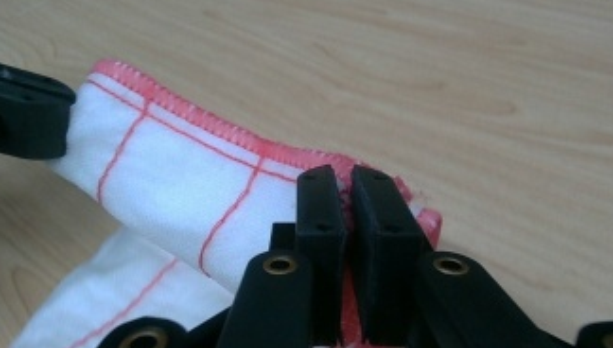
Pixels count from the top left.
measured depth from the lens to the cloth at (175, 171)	5.2 inches
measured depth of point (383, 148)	8.6 inches
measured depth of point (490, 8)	11.6 inches
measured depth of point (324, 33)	12.0 inches
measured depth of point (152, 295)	6.6 inches
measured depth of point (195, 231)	4.8 inches
